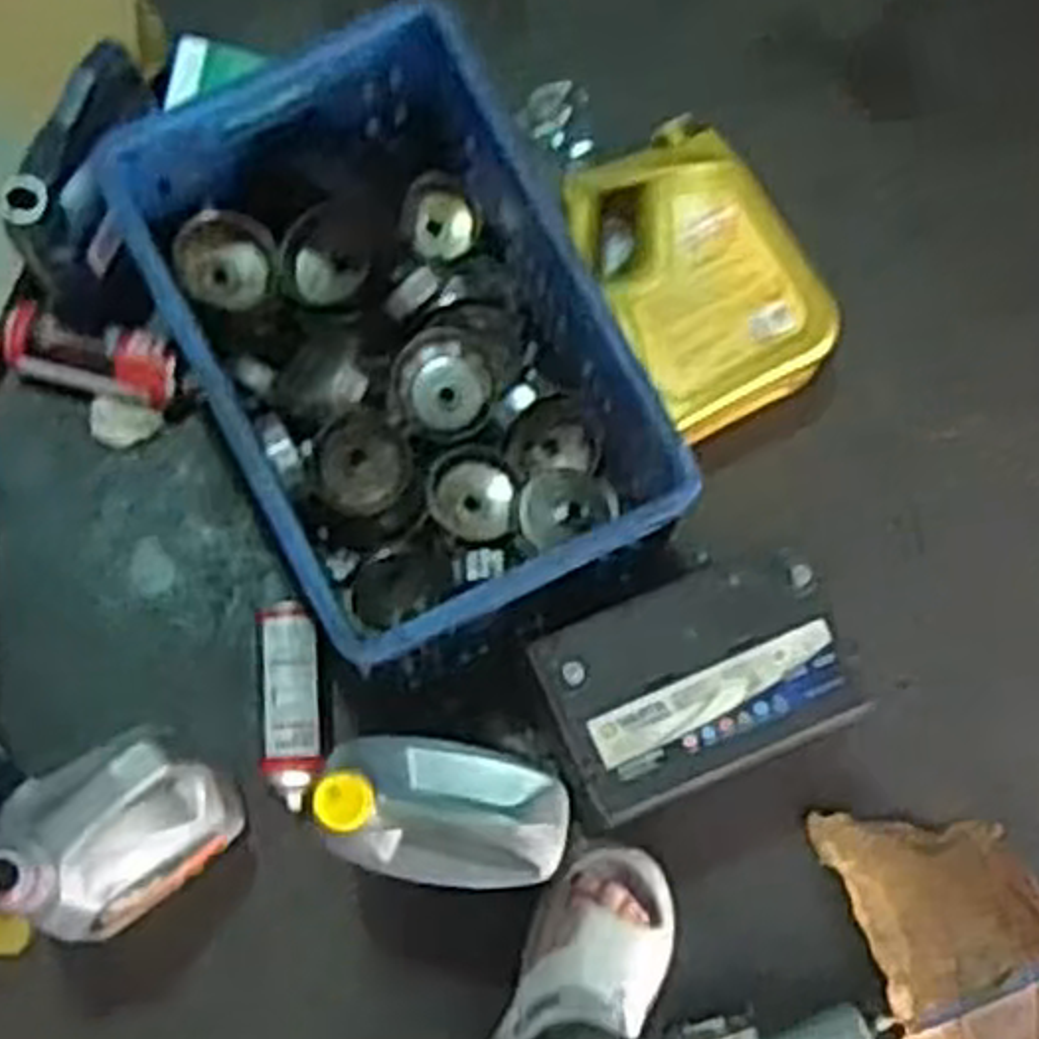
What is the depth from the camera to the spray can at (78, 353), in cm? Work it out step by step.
Edge pixels: (1, 335), (180, 383)
Actual span across the view ≈ 17.4 cm
Span in the image = sqrt((180 - 1)^2 + (383 - 335)^2) = 185 px
Focal length ≈ 1450 px
Distance = focal length * actual span / span in the image = 1450 * 17.4 / 185 = 136.4 cm
